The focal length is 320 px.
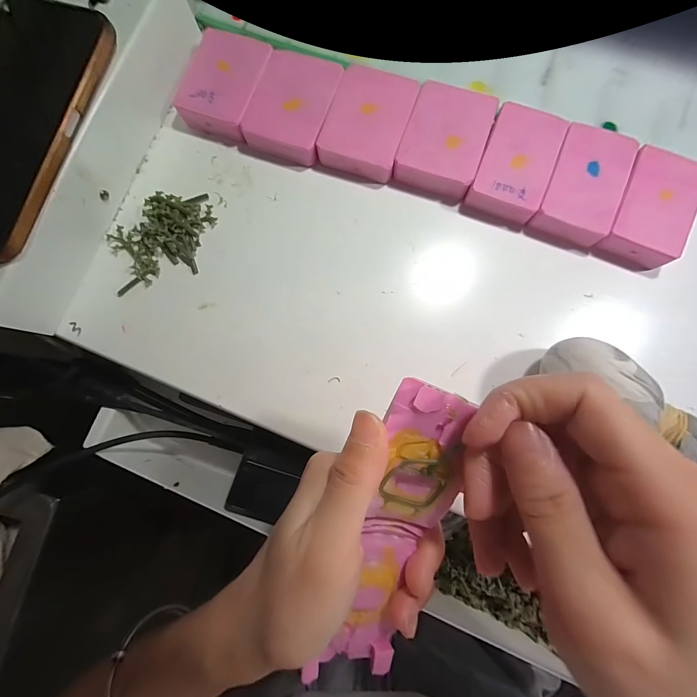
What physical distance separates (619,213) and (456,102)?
129mm

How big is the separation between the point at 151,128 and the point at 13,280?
14.3cm

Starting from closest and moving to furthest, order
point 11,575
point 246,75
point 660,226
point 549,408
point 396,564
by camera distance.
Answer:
point 549,408, point 396,564, point 660,226, point 246,75, point 11,575

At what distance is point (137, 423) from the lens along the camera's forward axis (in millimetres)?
292

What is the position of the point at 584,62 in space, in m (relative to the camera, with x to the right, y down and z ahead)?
(0.168, -0.203, 0.229)

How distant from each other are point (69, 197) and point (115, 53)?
0.308 feet

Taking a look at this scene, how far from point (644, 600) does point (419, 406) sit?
78mm

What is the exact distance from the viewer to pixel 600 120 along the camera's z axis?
0.733ft

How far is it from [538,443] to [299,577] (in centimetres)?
9.4

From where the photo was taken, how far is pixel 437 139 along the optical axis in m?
0.217

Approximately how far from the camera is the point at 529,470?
104 mm

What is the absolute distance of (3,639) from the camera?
0.879ft

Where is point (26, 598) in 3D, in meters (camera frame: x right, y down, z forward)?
(-0.271, 0.212, 0.275)

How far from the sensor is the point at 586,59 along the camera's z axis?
23.0 cm

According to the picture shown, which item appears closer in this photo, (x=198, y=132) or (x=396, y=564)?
(x=396, y=564)

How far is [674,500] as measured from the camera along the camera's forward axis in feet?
0.261

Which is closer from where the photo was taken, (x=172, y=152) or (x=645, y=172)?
(x=645, y=172)

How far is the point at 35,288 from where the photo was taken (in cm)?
20.6

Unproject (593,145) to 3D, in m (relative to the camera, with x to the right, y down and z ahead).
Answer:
(0.159, -0.131, 0.210)

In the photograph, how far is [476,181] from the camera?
0.210 m

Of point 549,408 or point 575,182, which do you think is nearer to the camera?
point 549,408

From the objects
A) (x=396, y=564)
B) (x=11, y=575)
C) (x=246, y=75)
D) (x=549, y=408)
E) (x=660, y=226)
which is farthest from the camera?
(x=11, y=575)

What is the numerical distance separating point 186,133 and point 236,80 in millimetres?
54
